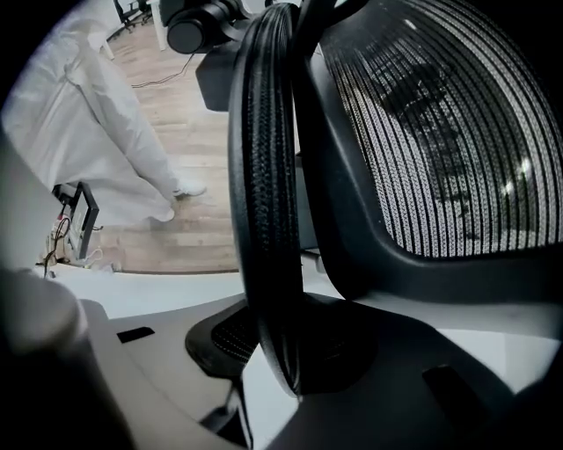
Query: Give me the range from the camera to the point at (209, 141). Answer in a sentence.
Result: Looking through the camera, the point at (209, 141) is about 82.9 centimeters away.
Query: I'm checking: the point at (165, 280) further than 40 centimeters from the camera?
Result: Yes.
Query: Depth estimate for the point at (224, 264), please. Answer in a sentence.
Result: The estimated depth of the point at (224, 264) from the camera is 88.4 centimeters.
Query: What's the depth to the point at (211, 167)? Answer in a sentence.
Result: The point at (211, 167) appears at a camera distance of 84.7 centimeters.
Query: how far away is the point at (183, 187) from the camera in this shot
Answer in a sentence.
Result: The distance from the camera to the point at (183, 187) is 78.0 centimeters.
